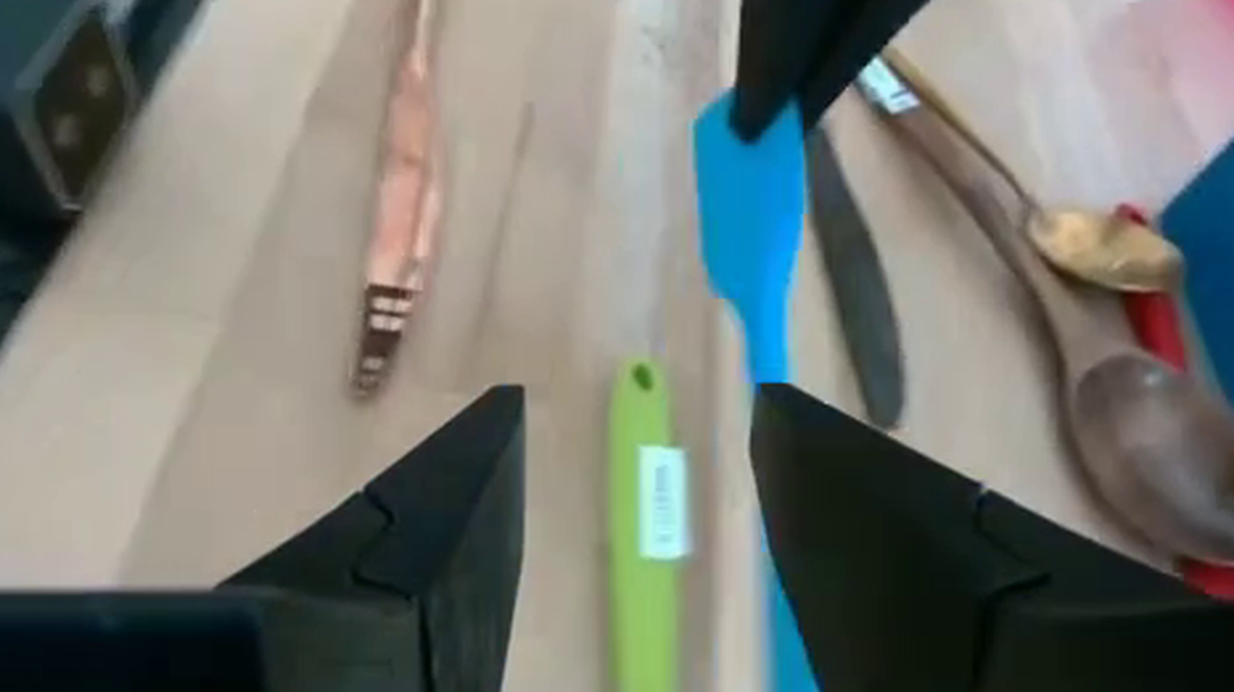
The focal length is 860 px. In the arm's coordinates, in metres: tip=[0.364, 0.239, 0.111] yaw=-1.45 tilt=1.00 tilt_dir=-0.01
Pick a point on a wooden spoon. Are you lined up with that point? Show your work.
Wooden spoon: pixel (1116, 413)
Spot straight below the gripper: (502, 631)
Error right in the picture ≈ 0.189 m
Error up in the picture ≈ 0.071 m
Picture right, in the arm's axes = (cos(yaw), sin(yaw)) = (cos(-1.45), sin(-1.45)) = (0.121, -0.993)
Picture up, in the arm's axes = (-sin(yaw), cos(yaw)) = (0.993, 0.121)
Move = error right * picture right + error up * picture up = 0.189 * (0.121, -0.993) + 0.071 * (0.993, 0.121) = (0.093, -0.179) m
Target = tip + move = (0.364, 0.239) + (0.093, -0.179) = (0.457, 0.060) m
Length of the move = sqrt(0.093^2 + (-0.179)^2) = 0.202 m
Lined up (within 0.02 m)? 0.202 >= 0.02, so no
